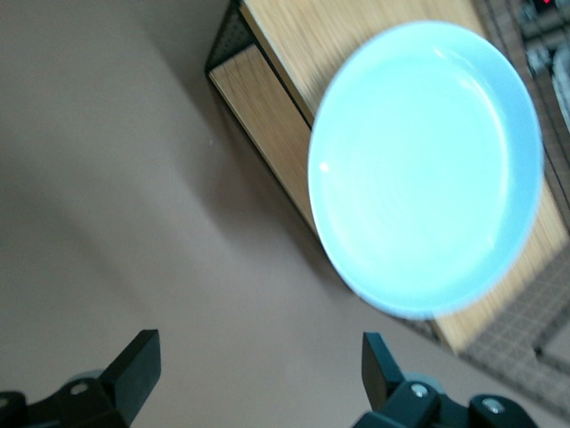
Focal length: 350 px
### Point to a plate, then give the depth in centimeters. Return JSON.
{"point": [426, 170], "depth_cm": 23.7}

